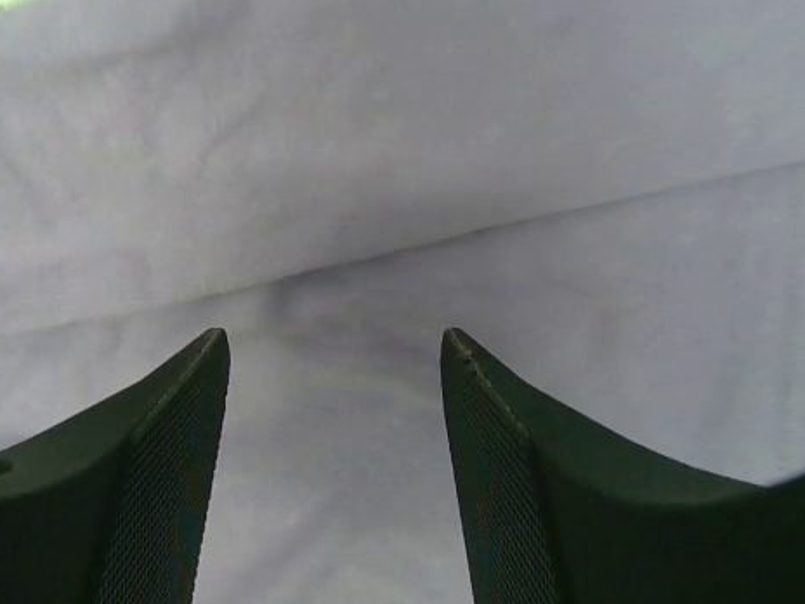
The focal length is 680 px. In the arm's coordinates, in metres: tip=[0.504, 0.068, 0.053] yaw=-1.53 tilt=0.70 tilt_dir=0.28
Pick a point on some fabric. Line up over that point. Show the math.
Fabric: pixel (536, 91)
Spot straight below the gripper: (360, 300)
Gap right in the picture ~ 0.043 m
Gap up in the picture ~ 0.054 m
Picture right, in the arm's axes = (cos(yaw), sin(yaw)) = (cos(-1.53), sin(-1.53)) = (0.041, -0.999)
Picture up, in the arm's axes = (-sin(yaw), cos(yaw)) = (0.999, 0.041)
Move = gap right * picture right + gap up * picture up = 0.043 * (0.041, -0.999) + 0.054 * (0.999, 0.041) = (0.056, -0.041) m
Target = tip + move = (0.504, 0.068) + (0.056, -0.041) = (0.560, 0.027) m
Distance to move = sqrt(0.056**2 + (-0.041)**2) = 0.069 m
Lined up before moving (within 0.02 m)? 0.069 >= 0.02, so no
